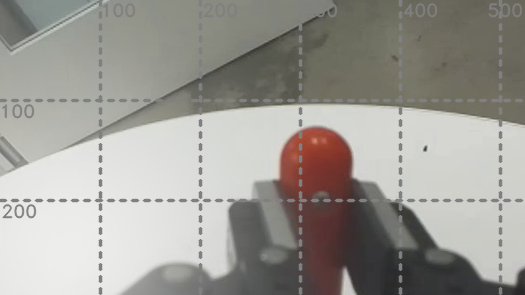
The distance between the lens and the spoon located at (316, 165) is 158 millimeters.
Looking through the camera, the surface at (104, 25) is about 1619 millimeters away.
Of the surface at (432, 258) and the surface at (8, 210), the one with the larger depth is the surface at (8, 210).
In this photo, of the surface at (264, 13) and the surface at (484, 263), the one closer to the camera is the surface at (484, 263).
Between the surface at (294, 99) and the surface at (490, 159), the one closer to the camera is the surface at (490, 159).
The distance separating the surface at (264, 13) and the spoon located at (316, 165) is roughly 1572 millimeters.
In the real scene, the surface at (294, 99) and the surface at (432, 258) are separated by 1460 millimeters, point to point.
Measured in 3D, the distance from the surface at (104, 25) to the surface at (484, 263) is 1437 millimeters.
